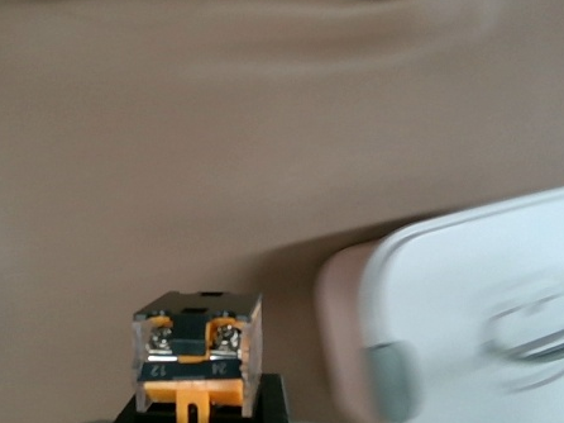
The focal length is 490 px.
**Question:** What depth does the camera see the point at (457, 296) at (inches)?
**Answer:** It's about 16.5 in away.

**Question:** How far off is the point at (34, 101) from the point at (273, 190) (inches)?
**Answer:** Somewhere around 9.9 in.

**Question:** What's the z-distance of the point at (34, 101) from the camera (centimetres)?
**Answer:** 44.4 cm.

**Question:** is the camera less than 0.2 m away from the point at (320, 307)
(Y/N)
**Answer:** N

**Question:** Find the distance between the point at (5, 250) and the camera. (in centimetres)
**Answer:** 42.8 cm or so.

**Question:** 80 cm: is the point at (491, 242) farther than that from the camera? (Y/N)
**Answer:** N

